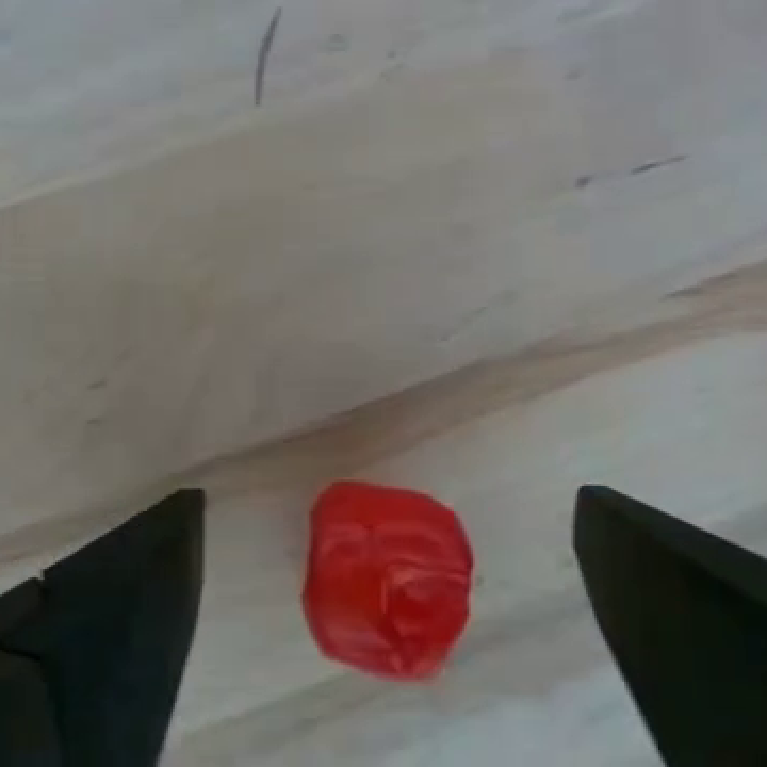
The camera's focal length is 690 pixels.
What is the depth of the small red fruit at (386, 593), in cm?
10.0
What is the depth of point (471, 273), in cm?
11.5
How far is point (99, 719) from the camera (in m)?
0.070
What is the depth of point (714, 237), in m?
0.120
